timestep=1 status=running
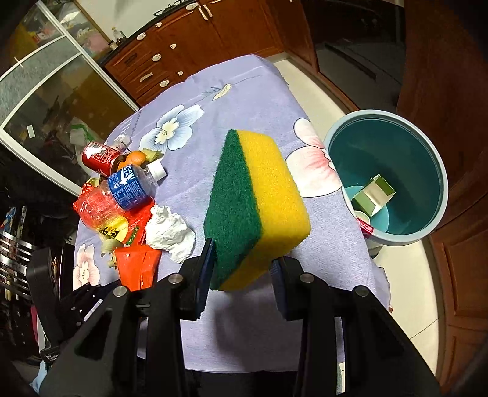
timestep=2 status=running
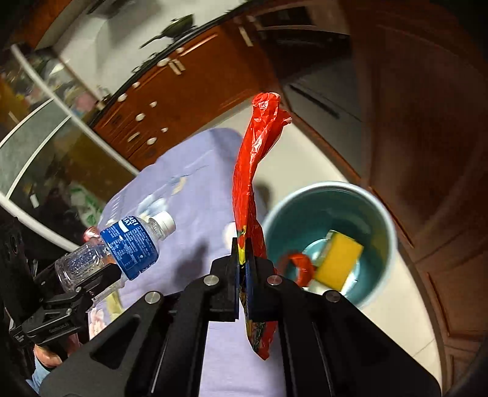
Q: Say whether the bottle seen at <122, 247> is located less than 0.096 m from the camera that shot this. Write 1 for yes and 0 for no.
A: 0
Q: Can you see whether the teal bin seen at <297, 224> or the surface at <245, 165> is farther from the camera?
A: The teal bin seen at <297, 224> is deeper.
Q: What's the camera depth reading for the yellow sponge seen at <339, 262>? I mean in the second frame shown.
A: That's 0.333 m.
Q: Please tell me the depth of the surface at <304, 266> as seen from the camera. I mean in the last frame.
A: Looks like 0.398 m.
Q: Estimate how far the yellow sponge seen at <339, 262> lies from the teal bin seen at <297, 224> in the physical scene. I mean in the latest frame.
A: Just about 0.125 m.
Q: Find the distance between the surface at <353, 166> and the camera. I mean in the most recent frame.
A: Close to 0.611 m.
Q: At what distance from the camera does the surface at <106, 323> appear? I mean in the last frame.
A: Close to 0.306 m.
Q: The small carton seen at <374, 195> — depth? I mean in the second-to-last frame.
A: I'd say 0.336 m.
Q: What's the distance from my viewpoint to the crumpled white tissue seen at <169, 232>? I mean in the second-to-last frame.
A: 0.196 m from the camera.
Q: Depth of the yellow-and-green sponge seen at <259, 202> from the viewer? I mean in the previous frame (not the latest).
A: I'd estimate 0.069 m.
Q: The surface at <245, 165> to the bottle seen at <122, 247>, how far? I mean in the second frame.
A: About 0.147 m.
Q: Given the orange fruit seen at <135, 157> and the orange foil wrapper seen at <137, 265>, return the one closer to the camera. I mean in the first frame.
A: The orange foil wrapper.
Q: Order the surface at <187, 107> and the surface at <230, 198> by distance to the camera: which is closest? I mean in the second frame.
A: It looks like the surface at <230, 198> is nearer.
